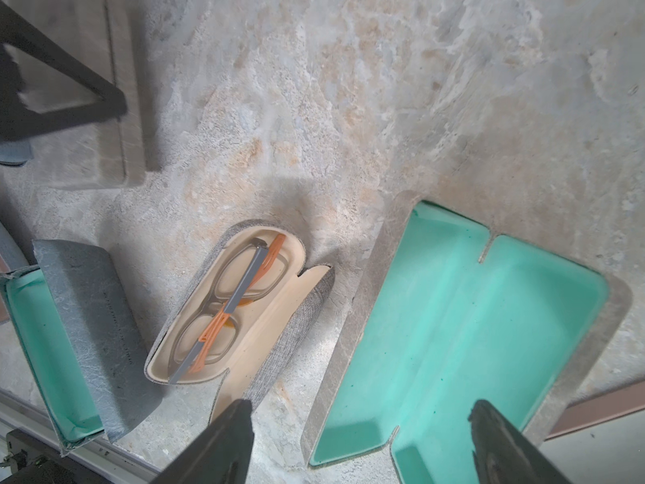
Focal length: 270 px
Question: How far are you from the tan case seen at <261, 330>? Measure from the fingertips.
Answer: 152 millimetres

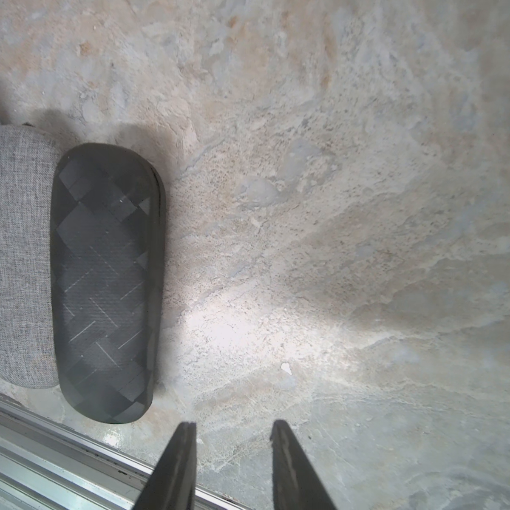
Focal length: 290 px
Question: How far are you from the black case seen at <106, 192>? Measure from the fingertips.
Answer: 122 millimetres

